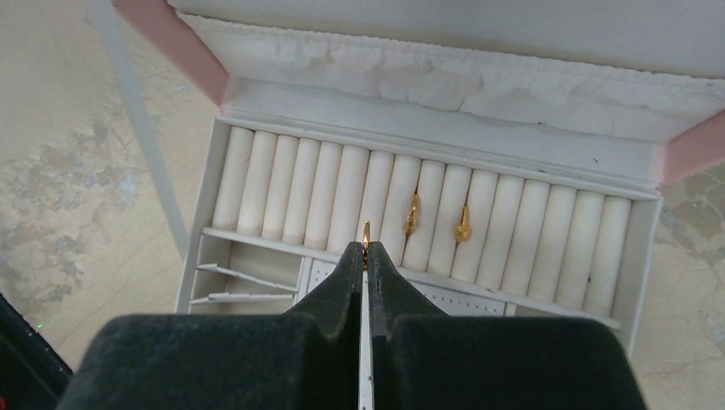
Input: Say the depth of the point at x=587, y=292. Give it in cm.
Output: 18.4 centimetres.
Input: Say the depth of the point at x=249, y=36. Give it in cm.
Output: 15.3 centimetres.
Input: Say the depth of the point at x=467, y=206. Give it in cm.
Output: 19.4 centimetres.
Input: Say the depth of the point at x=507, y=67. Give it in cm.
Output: 13.6 centimetres.
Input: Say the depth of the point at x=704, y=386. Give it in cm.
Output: 23.6 centimetres.
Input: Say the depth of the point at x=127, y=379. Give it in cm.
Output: 3.1 centimetres.
